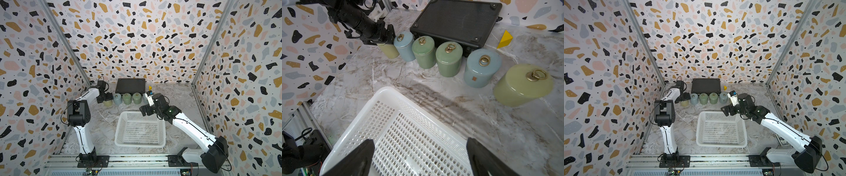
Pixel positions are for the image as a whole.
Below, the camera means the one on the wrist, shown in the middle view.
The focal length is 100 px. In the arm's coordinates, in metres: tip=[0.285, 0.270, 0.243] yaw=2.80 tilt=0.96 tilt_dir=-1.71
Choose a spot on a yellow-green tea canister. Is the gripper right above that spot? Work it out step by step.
Yellow-green tea canister: pixel (389, 50)
Going straight down, the gripper lands at: (441, 142)
Error right in the picture ~ -0.189 m
Error up in the picture ~ 0.326 m
Picture right, in the arm's axes = (cos(yaw), sin(yaw)) = (cos(2.80), sin(2.80)) = (-0.942, 0.335)
Picture up, in the arm's axes = (-sin(yaw), cos(yaw)) = (-0.335, -0.942)
Move = error right * picture right + error up * picture up = -0.189 * (-0.942, 0.335) + 0.326 * (-0.335, -0.942) = (0.069, -0.370) m
Goal = tip + move = (0.285, 0.270) + (0.069, -0.370) = (0.354, -0.100) m
Distance to move = sqrt(0.069**2 + (-0.370)**2) = 0.376 m
Lined up (within 0.02 m)? 0.376 >= 0.02, so no
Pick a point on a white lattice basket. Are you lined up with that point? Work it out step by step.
White lattice basket: pixel (386, 89)
Going straight down, the gripper lands at: (441, 142)
Error right in the picture ~ -0.138 m
Error up in the picture ~ 0.124 m
Picture right, in the arm's axes = (cos(yaw), sin(yaw)) = (cos(2.80), sin(2.80)) = (-0.942, 0.335)
Picture up, in the arm's axes = (-sin(yaw), cos(yaw)) = (-0.335, -0.942)
Move = error right * picture right + error up * picture up = -0.138 * (-0.942, 0.335) + 0.124 * (-0.335, -0.942) = (0.088, -0.163) m
Goal = tip + move = (0.285, 0.270) + (0.088, -0.163) = (0.373, 0.107) m
Distance to move = sqrt(0.088**2 + (-0.163)**2) = 0.185 m
Lined up (within 0.02 m)? 0.185 >= 0.02, so no
